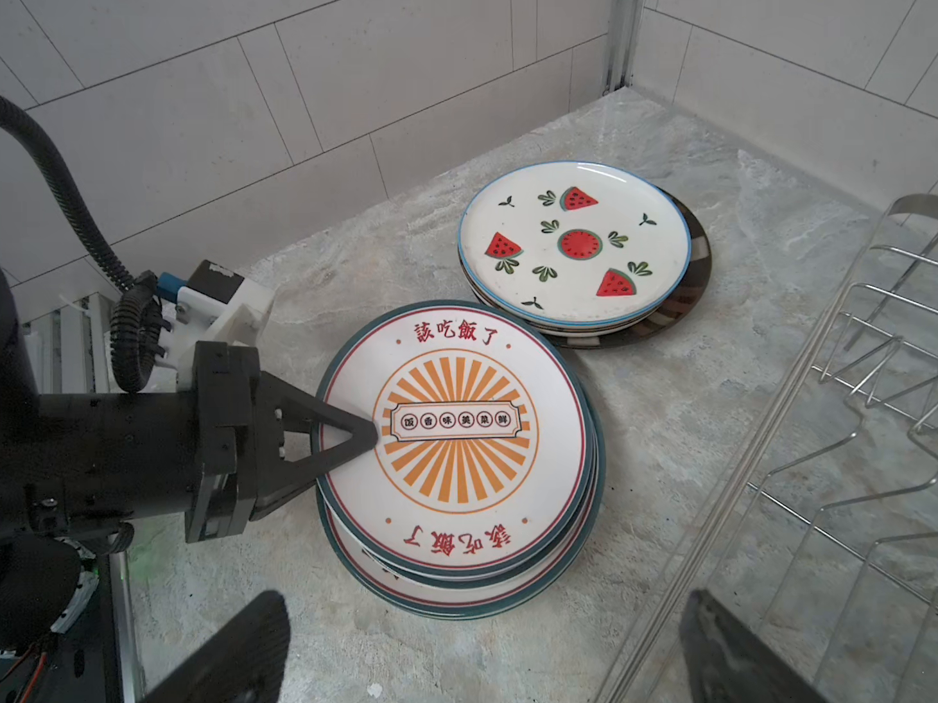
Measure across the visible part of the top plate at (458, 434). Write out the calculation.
Physical size ≈ 18.6 cm
Edges: (455, 302), (455, 576)
Apparent size = 576 - 302 = 274 px
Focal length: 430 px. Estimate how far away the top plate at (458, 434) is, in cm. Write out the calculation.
Depth = focal length · physical size / apparent size = 430 · 18.6 / 274 = 29.2 cm
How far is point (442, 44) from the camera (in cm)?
50.7
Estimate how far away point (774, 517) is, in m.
0.289
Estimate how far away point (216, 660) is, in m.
0.072
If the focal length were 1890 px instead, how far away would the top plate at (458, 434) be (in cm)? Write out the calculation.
Depth = focal length · physical size / apparent size = 1890 · 18.6 / 274 = 128.3 cm
